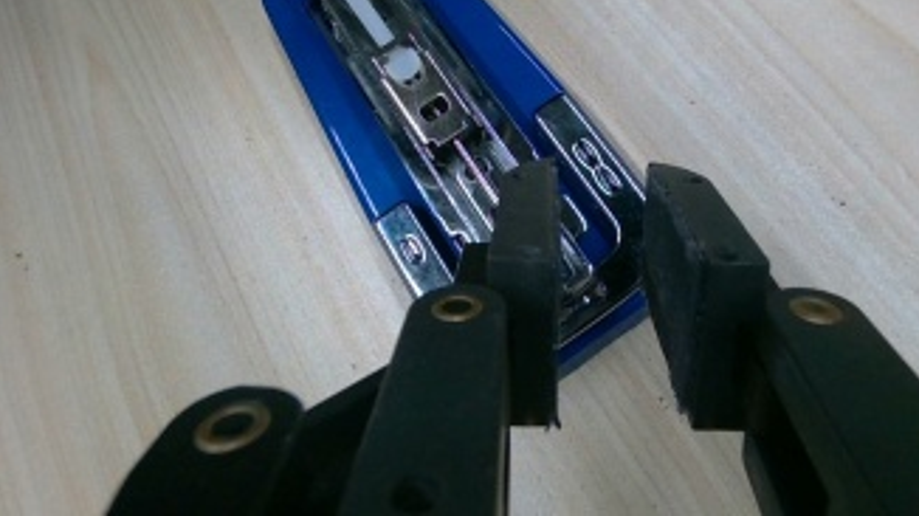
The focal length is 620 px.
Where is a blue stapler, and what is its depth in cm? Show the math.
Location: (443, 105)
Endpoints: (329, 133), (489, 8)
Size in the image = √((489 - 329)² + (133 - 8)²) = 203 px
Physical size ≈ 5.1 cm
Distance from the camera = focal length · physical size / size in the image = 620 · 5.1 / 203 = 15.6 cm
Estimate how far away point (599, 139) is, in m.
0.137
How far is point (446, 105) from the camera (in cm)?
14.4
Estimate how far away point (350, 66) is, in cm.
15.1
